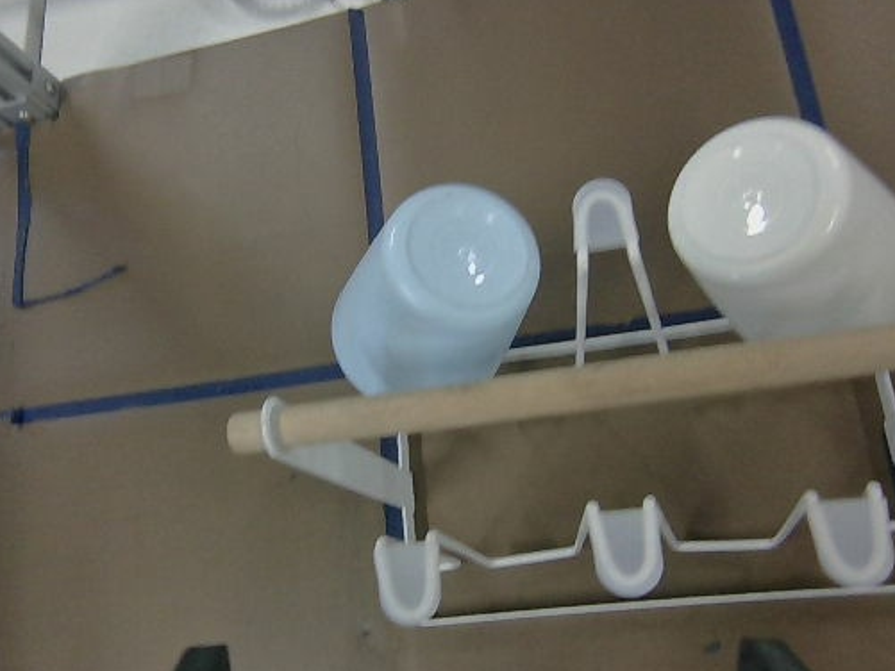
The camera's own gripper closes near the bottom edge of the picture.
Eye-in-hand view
From the tips of the fingers, how far forward along the approach axis is the wooden dowel @ <611, 393>?
=> Roughly 8.8cm
Left of the end effector or right of it, where's the wooden dowel @ <611, 393>?
=> Right
In its own camera frame, must the tool tip rise or drop to point straight at the wooden dowel @ <611, 393>?
=> Up
